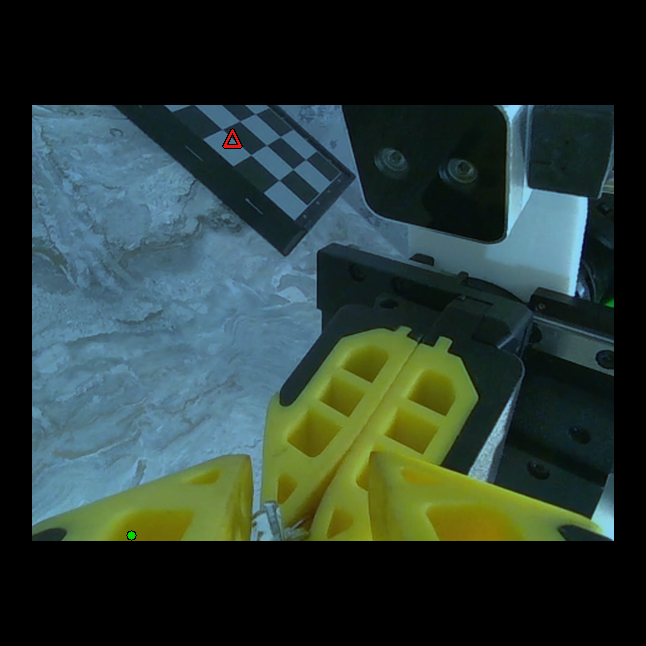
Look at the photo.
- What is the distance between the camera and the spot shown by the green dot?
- around 6.9 cm
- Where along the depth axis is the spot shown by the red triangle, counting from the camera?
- around 49.3 cm
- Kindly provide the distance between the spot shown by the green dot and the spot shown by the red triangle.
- around 48.4 cm
